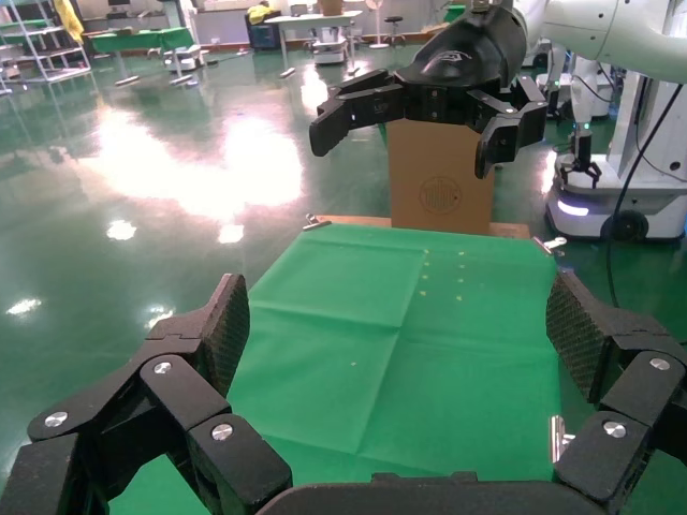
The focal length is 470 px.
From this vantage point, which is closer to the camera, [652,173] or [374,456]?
[374,456]

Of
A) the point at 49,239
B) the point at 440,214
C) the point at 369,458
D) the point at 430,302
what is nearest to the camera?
the point at 369,458

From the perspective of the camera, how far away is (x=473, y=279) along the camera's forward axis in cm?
97.3

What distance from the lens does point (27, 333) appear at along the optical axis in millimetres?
2132

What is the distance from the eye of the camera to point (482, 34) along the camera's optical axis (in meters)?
0.363

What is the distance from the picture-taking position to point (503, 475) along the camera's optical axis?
591 millimetres

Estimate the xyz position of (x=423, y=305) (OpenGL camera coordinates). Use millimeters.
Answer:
(157, -93, -903)

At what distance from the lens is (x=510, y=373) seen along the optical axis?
74.3cm

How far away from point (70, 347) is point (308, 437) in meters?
1.797

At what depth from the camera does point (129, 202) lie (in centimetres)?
320.0

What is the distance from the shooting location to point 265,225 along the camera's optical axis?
9.278 feet

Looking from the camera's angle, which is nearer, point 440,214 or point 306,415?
point 306,415

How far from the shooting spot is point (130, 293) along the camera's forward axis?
2.351 meters

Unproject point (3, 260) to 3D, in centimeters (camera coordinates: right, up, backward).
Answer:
(-187.1, -1.6, -265.5)

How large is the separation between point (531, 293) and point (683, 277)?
1.601m

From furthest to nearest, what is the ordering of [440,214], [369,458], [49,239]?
[49,239] → [440,214] → [369,458]

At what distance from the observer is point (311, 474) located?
60.7 cm

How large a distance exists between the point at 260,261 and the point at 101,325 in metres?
0.799

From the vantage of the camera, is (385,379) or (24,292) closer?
(385,379)

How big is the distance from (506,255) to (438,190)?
36.64 inches

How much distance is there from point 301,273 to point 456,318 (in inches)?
13.55

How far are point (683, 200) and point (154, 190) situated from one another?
3.174 meters

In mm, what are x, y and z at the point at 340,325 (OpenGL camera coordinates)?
(-4, -126, -860)
